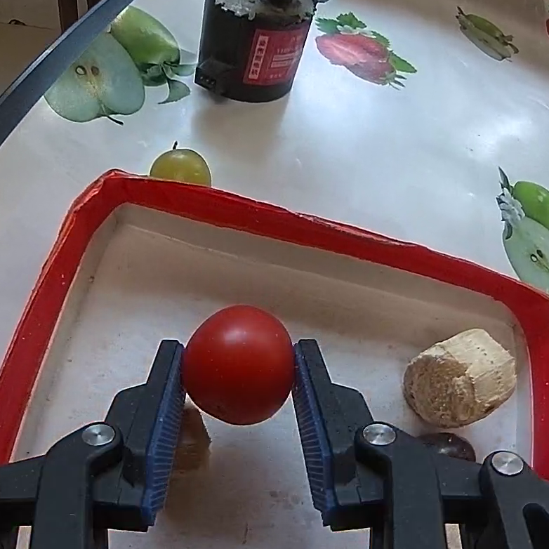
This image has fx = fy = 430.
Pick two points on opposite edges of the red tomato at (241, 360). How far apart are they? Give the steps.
Physical span ≈ 3.1 cm
Edge pixels: (216, 417), (264, 311)
Span in the image = √((264 − 216)² + (417 − 311)²) = 116 px
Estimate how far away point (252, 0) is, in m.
0.192
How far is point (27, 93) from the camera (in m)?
0.203
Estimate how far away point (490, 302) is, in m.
0.167
